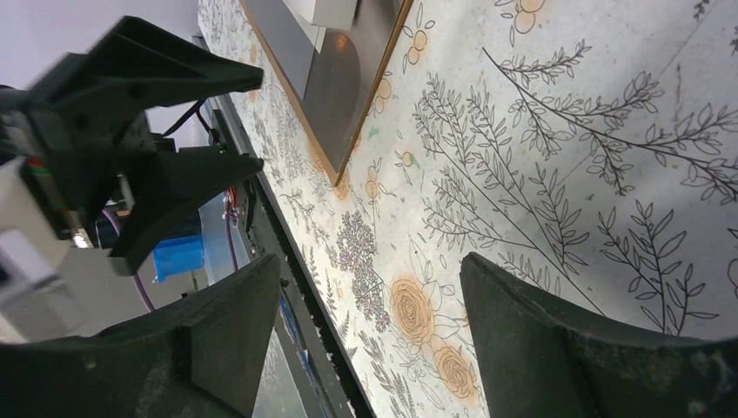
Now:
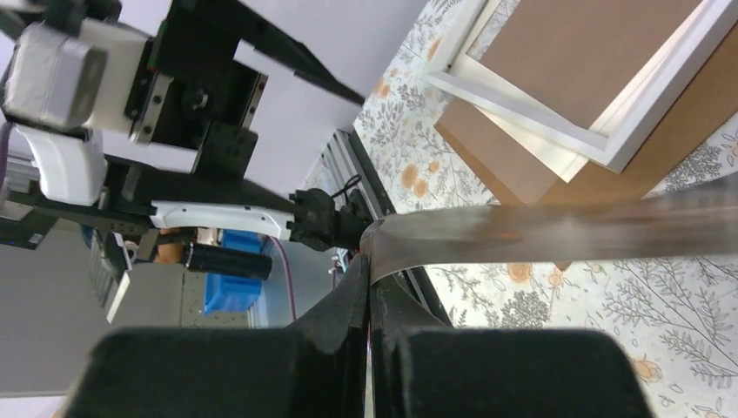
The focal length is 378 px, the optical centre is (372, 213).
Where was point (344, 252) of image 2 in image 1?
[229, 190]
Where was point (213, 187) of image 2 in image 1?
moved
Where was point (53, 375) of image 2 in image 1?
hidden
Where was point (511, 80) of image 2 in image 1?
out of view
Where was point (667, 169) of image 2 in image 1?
out of view
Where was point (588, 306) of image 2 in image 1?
[408, 224]
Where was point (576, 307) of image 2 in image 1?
[398, 229]
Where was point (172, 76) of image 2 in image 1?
moved
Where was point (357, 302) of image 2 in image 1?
on the gripper
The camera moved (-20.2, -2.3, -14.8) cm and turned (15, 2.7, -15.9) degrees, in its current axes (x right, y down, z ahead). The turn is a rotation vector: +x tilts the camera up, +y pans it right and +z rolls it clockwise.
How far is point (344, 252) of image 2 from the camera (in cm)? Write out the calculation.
Same point in image 1: (229, 190)
Lens distortion: small
With the camera's turn undone = (229, 190) rotated by (-15, -2.7, 15.9) degrees = (206, 247)
Shift in x = 206 - 344 = -138 px
Pixels from centre = 206 - 372 = -166 px
Depth = (focal length * move right - pixels from centre * move ahead) / shift = (378 * (-20.2) - (-166) * (-14.8)) / (-138) = (-7635.6 - 2456.8) / (-138) = -10092.4 / (-138) = 73.1 cm
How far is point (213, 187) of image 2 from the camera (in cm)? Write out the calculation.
Same point in image 1: it moved, so can't triangulate
Depth by eye ≈ 25.9 cm
